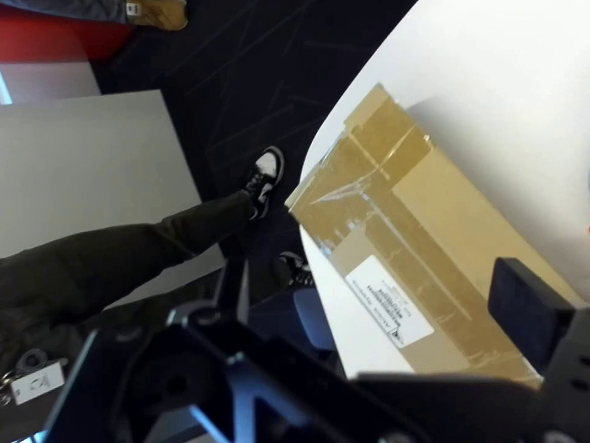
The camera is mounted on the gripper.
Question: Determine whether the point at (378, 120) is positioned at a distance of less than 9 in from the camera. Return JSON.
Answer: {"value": false}

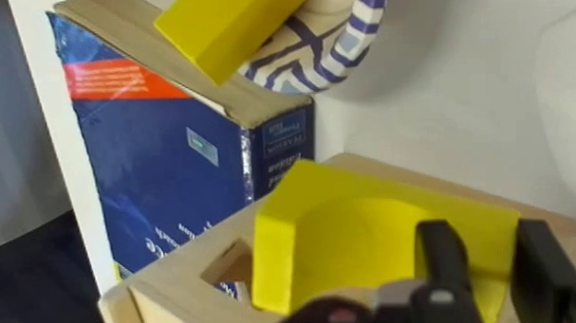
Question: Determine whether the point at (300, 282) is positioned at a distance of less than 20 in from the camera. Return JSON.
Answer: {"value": true}

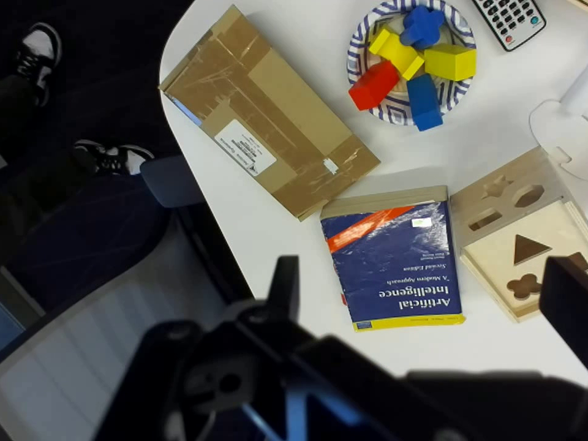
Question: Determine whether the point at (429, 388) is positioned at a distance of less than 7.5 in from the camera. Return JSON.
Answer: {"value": true}

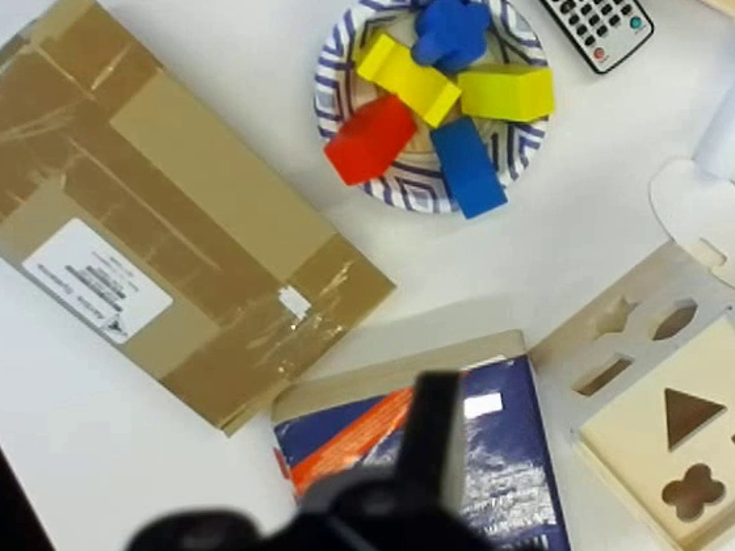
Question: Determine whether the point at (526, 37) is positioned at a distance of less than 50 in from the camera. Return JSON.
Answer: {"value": true}

